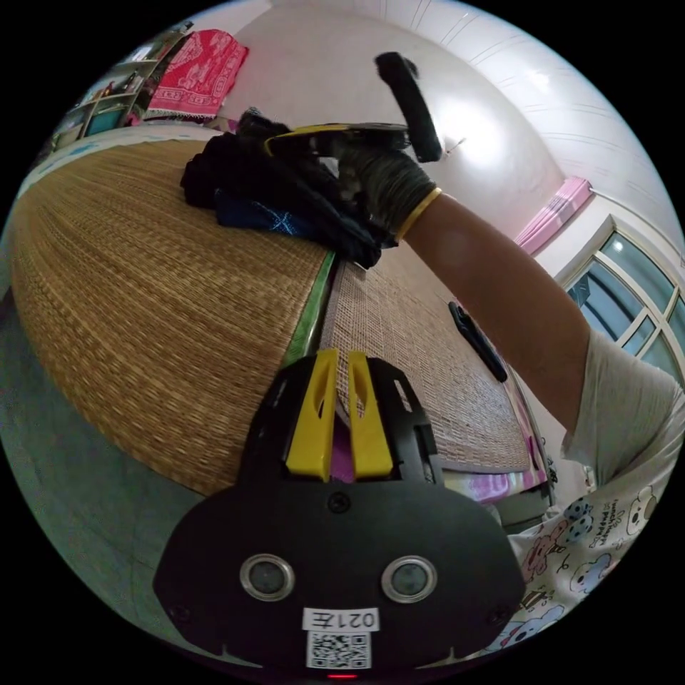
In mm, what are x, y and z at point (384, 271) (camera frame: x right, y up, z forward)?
(145, 294, 732)

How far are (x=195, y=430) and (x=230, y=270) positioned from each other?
22.0 cm

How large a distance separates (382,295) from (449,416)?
0.37 meters

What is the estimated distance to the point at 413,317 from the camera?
0.63 meters

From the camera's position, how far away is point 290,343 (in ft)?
0.80

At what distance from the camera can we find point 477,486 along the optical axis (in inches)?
13.68

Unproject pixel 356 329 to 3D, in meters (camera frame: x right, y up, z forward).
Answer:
(0.019, 0.035, 0.374)

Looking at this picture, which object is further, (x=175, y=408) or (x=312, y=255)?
(x=312, y=255)

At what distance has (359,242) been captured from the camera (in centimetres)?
53.0

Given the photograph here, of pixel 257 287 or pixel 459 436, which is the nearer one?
pixel 257 287

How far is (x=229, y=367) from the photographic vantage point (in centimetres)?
17.9

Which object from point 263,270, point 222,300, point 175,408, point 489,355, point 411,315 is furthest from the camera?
point 489,355

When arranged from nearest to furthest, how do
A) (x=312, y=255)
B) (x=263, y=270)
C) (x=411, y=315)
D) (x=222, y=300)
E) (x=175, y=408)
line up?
(x=175, y=408) < (x=222, y=300) < (x=263, y=270) < (x=312, y=255) < (x=411, y=315)

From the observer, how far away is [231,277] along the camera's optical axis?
0.25 meters

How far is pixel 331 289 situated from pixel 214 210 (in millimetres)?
318

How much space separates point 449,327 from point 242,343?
892mm

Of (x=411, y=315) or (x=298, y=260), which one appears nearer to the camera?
(x=298, y=260)

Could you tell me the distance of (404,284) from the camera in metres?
0.80

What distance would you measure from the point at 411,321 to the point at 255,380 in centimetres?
51.0

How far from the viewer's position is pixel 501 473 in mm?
438

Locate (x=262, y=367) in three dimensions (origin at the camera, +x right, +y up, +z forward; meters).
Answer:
(-0.089, -0.020, 0.202)

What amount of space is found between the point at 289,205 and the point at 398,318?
1.295ft

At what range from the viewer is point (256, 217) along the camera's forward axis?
33.3cm
